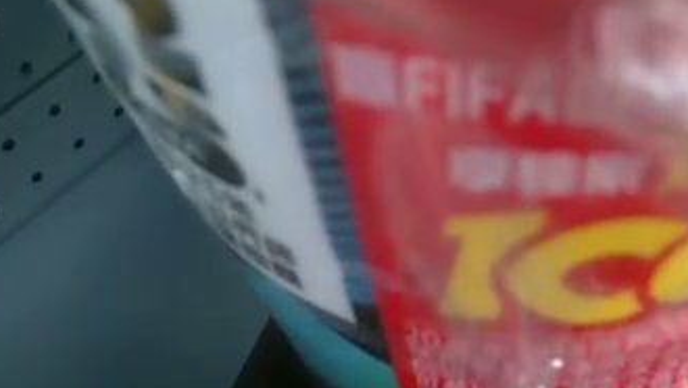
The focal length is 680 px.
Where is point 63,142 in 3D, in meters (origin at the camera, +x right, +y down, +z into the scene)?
(-0.128, -0.023, 0.338)

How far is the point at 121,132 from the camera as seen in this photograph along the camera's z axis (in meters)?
0.36

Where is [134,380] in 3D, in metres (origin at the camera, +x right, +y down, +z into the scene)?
(-0.083, 0.075, 0.284)

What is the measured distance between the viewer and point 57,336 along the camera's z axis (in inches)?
11.83

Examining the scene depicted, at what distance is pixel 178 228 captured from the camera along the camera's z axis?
32.6 cm

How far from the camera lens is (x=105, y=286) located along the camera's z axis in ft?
1.02

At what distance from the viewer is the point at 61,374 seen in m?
0.29

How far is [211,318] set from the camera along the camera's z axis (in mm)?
296

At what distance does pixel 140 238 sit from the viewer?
32.5cm

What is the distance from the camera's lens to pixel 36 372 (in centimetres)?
29.2
